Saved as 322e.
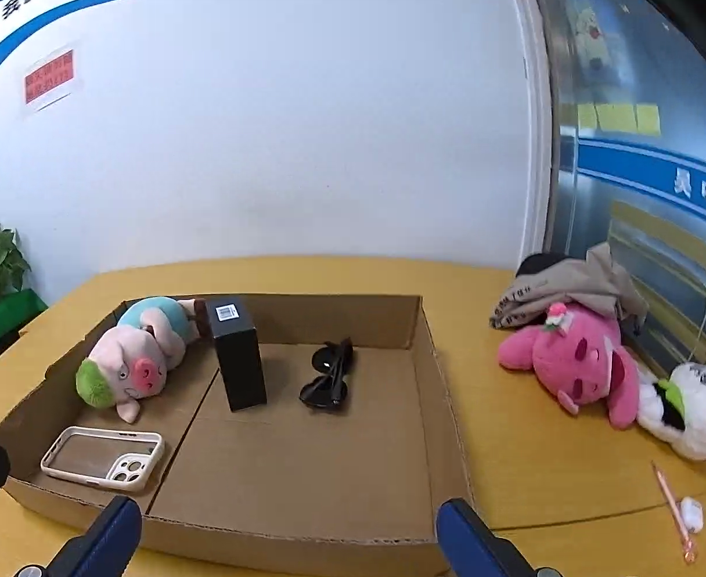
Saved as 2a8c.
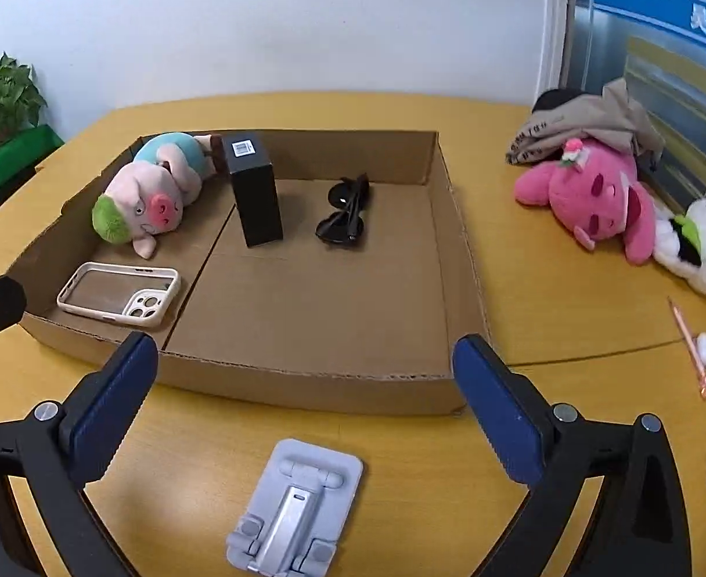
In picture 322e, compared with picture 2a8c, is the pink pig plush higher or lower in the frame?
lower
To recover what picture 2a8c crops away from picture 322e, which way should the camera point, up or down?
up
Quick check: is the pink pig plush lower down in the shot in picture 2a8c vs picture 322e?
no
